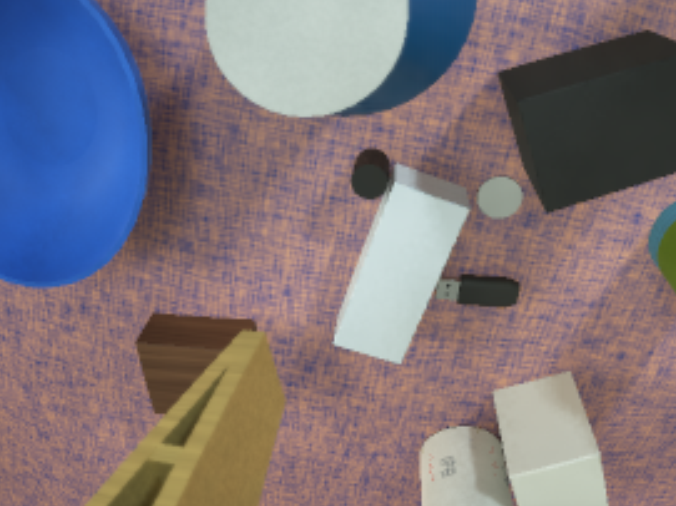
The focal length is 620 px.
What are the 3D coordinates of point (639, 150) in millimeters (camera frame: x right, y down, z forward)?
(119, -40, 224)

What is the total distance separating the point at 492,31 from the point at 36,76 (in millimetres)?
235

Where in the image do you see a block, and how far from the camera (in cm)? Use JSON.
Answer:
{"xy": [400, 262], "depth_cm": 29.5}

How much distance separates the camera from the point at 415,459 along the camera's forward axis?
0.394m

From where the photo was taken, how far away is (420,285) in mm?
300

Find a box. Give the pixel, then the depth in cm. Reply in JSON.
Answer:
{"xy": [607, 115], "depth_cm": 21.9}

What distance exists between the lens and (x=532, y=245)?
0.313 m

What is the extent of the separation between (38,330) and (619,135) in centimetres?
35.9

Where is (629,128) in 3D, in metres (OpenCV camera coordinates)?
(0.113, -0.048, 0.220)

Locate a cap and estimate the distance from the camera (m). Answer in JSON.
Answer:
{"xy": [370, 173], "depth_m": 0.279}

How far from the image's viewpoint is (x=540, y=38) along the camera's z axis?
263 mm

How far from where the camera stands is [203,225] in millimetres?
328

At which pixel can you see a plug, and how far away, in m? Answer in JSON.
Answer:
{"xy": [477, 290], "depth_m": 0.318}

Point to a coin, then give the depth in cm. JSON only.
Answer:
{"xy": [500, 198], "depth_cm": 30.1}

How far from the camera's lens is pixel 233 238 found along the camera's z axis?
1.081 ft

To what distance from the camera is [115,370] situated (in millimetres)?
384

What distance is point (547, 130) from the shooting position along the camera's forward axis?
0.225 m
